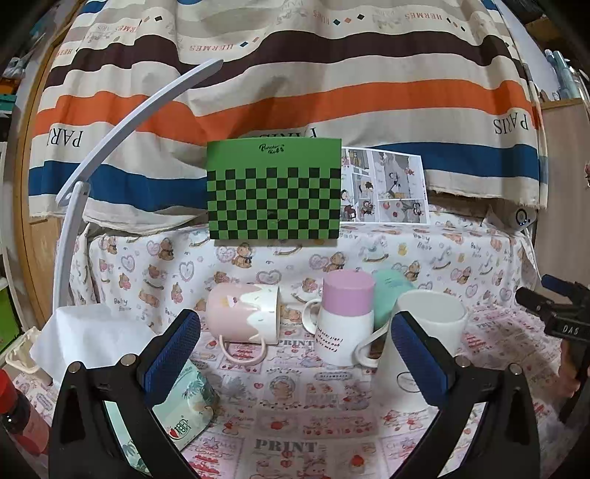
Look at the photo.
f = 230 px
If the plain white mug at x=430, y=324 gets picked up only if it is not closer to the camera than the pink-and-white mug at x=243, y=317, does the plain white mug at x=430, y=324 get picked up? Format: JSON
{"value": "no"}
Suppose a person claims the pink-and-white mug at x=243, y=317 is closer to the lens than the tissue pack. Is that person wrong or right? Format: JSON
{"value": "wrong"}
Where would you grab the tissue pack, its left or right side, to pull it in toward the middle of the image? Format: JSON
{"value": "right"}
If a divider were set up midway between the plain white mug at x=430, y=324 and the tissue pack, which compartment would the plain white mug at x=430, y=324 end up in, from the camera's view: left or right? Format: JSON
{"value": "right"}
If the photo is trimmed a little at a time from the top, which of the plain white mug at x=430, y=324 or the tissue pack gets cut off first? Format: JSON
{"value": "the plain white mug"}
Suppose a haze effect is added that grows stronger toward the top of the picture; which of the tissue pack or the pink-and-white mug at x=243, y=317 looks hazier? Format: JSON
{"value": "the pink-and-white mug"}
